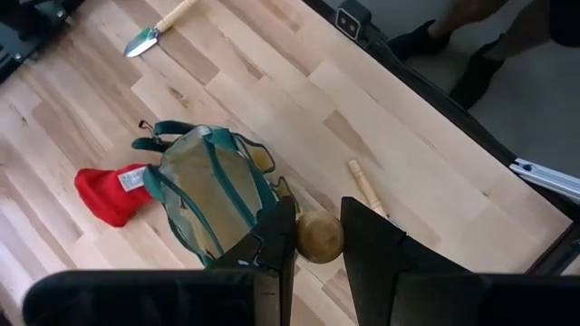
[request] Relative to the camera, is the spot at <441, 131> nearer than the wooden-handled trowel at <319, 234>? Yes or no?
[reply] No
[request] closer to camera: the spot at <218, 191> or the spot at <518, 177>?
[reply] Comparing the spot at <218, 191> and the spot at <518, 177>, the smaller distance from the camera belongs to the spot at <218, 191>.
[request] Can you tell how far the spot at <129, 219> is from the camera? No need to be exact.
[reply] The distance from the camera to the spot at <129, 219> comes out to 0.48 m.
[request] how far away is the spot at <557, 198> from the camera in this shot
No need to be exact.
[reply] The range from the camera to the spot at <557, 198> is 0.41 m.
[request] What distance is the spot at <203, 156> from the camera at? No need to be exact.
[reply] In this image, the depth of the spot at <203, 156> is roughly 0.34 m.
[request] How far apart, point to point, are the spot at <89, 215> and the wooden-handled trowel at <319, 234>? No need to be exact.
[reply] In the real scene, the spot at <89, 215> and the wooden-handled trowel at <319, 234> are separated by 0.54 m, point to point.
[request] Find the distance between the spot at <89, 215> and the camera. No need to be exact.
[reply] Along the camera's viewing axis, the spot at <89, 215> is 0.49 m out.
